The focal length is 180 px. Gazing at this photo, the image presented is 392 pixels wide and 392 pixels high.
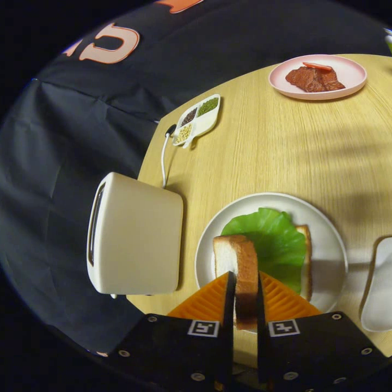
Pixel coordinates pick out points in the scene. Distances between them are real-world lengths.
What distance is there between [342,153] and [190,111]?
44.7 centimetres

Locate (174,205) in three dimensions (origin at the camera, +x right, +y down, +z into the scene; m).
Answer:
(-0.039, 0.020, 0.317)

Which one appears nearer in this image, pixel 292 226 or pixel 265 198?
pixel 292 226

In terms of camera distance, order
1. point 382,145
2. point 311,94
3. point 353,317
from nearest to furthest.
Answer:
point 353,317, point 382,145, point 311,94

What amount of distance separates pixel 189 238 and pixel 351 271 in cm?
26.2

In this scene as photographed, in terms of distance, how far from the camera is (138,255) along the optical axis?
0.25 meters

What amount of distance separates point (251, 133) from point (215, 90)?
32.5 centimetres

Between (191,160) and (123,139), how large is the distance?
27.46 inches

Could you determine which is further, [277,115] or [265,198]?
[277,115]

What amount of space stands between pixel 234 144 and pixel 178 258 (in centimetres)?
25.7

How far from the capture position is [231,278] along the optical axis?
125mm

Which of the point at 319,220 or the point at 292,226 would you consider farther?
the point at 292,226

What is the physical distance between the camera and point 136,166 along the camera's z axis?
99.4 centimetres

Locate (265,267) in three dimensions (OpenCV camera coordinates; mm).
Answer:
(74, 93, 176)

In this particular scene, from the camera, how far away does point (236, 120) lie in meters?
0.34

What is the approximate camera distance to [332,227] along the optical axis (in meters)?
0.13

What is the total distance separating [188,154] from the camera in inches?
16.42

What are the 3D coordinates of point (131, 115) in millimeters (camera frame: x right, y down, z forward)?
(-387, -494, 851)

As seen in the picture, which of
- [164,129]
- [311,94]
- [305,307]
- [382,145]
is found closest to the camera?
[305,307]

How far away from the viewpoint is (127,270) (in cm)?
23.0

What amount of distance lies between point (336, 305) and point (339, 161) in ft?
0.68

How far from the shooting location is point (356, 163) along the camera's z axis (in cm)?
14.8

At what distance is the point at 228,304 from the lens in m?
0.09
